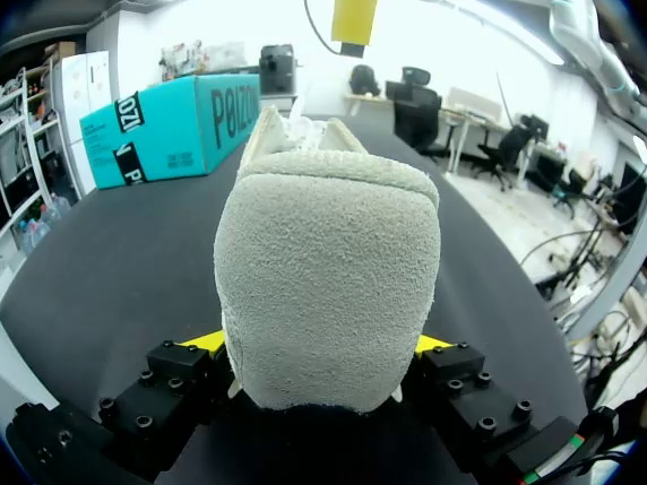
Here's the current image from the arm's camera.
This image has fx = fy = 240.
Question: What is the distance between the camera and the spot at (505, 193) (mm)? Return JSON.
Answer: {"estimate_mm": 2377}

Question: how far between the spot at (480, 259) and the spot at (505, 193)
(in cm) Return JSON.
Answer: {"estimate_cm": 314.7}

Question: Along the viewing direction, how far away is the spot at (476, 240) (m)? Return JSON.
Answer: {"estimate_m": 0.226}

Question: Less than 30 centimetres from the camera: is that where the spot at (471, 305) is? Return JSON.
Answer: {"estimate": true}

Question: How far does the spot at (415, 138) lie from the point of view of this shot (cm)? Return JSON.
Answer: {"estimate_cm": 175.1}

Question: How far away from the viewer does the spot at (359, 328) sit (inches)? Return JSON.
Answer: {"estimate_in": 2.3}

